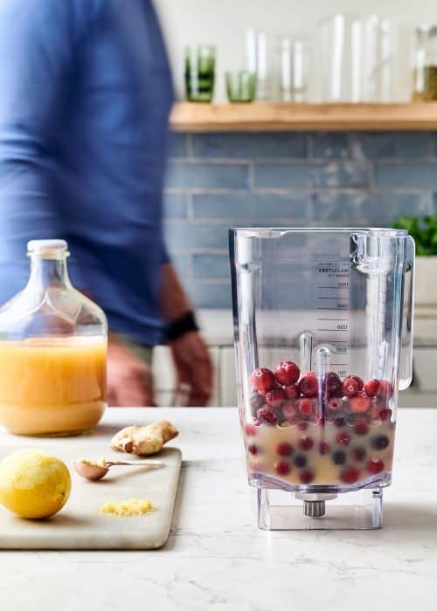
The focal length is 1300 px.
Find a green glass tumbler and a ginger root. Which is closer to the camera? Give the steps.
Green glass tumbler: at (200, 72), depth ≈ 258.8 cm
Ginger root: at (144, 438), depth ≈ 129.5 cm
Comparison: 129.5 < 258.8
Closer: ginger root
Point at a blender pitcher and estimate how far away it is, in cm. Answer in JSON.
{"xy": [322, 369], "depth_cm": 113.7}
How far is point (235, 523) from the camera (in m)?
1.14
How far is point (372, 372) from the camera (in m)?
1.15
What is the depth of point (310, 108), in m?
2.57
